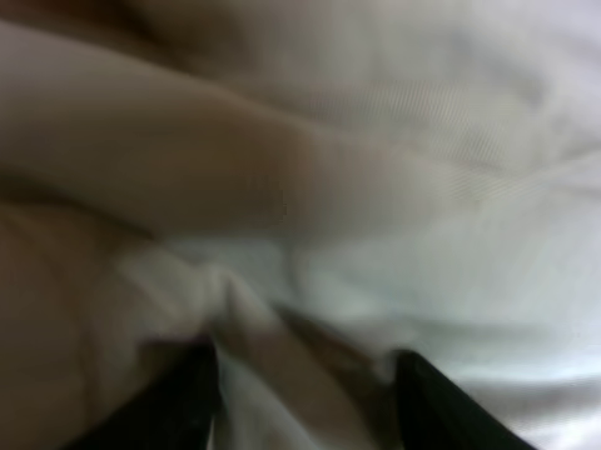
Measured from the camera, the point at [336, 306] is 10.1 centimeters away.
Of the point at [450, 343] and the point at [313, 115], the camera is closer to the point at [313, 115].
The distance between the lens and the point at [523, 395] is 11.8 centimeters.
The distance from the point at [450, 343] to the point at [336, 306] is 3.5 centimeters.
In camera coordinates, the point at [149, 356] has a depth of 9.5 centimeters.
